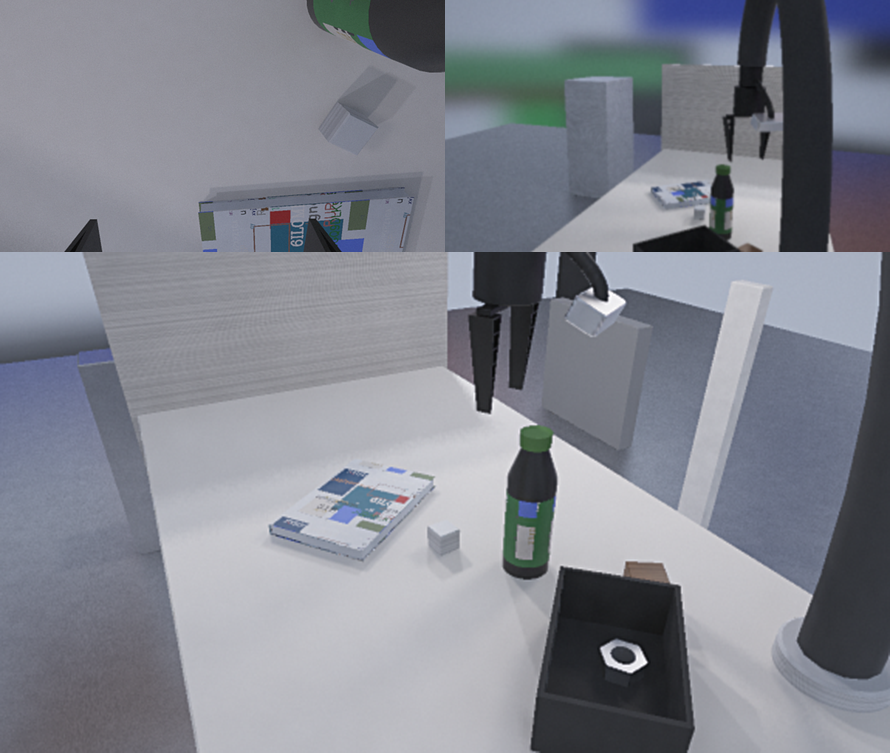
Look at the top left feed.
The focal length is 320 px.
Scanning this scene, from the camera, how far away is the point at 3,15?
0.691 ft

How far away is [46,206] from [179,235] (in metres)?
0.12

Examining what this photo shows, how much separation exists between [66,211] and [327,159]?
22.7cm

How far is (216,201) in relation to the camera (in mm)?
278

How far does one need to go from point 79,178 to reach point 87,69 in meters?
0.09

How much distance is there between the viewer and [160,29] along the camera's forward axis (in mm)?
219

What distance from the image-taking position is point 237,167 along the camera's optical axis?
0.874 feet

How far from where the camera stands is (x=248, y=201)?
0.910 feet

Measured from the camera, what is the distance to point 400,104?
25.0 centimetres

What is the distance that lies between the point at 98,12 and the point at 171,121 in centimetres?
9.1

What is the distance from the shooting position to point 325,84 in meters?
0.24

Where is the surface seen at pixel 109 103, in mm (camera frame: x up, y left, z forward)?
(16, 85, 239)

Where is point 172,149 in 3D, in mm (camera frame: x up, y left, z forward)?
(-19, 40, 257)

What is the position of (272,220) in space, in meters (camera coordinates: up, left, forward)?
(-0.079, -0.042, 0.272)

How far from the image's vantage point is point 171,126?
24.8 cm

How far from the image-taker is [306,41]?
227mm
